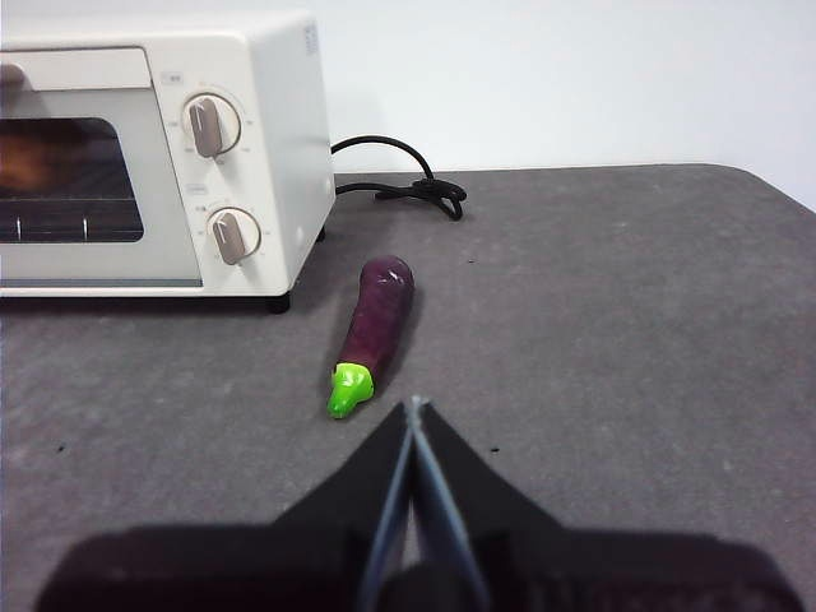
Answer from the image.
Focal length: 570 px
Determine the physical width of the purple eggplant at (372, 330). Around 3.4 centimeters.
